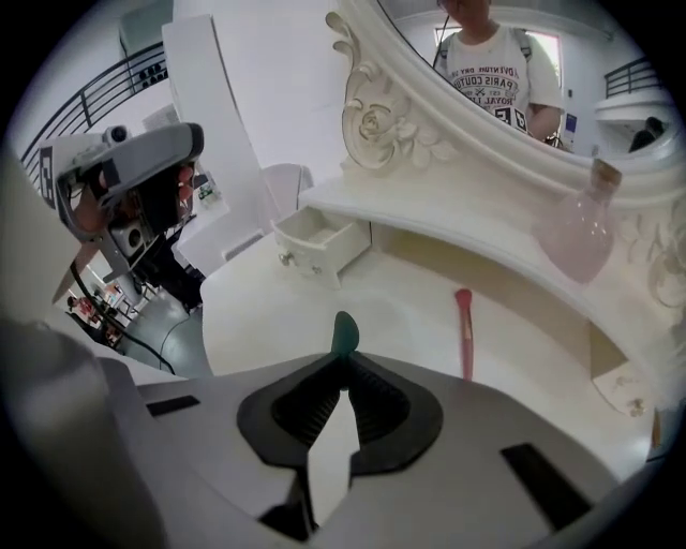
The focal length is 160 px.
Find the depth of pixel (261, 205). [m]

0.815 meters

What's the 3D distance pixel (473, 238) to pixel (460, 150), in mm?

140 millimeters

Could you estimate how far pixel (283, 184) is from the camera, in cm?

58.4 centimeters

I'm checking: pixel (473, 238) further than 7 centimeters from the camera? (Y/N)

Y

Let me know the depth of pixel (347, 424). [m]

0.124 meters

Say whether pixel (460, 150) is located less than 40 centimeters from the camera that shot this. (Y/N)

Y

